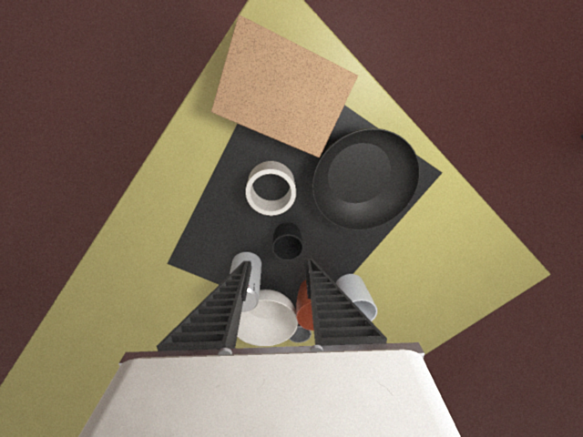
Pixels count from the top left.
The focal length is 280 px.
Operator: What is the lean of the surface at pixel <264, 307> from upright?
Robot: 90°
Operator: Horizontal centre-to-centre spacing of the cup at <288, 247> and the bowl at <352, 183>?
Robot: 19.7 centimeters
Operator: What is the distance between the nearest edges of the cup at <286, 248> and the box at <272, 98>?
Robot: 16.3 centimeters
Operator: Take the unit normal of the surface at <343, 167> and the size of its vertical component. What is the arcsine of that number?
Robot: 90°
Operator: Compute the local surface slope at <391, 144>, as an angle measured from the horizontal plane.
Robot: 44°
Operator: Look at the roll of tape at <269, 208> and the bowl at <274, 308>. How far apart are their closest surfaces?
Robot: 20.4 centimeters
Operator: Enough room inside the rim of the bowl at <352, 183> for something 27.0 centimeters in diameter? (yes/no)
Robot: no
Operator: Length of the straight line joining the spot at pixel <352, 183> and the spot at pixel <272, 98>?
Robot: 22.9 centimeters
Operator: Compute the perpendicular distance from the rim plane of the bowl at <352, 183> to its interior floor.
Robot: 4.8 centimeters
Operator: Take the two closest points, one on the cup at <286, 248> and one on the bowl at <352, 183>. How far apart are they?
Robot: 6.8 centimeters
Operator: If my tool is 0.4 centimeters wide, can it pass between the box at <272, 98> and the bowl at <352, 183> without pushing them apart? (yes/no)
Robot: yes
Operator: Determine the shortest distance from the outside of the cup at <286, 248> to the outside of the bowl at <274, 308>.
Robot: 10.6 centimeters
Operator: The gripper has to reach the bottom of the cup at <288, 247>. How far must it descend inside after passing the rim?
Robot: 4.8 centimeters
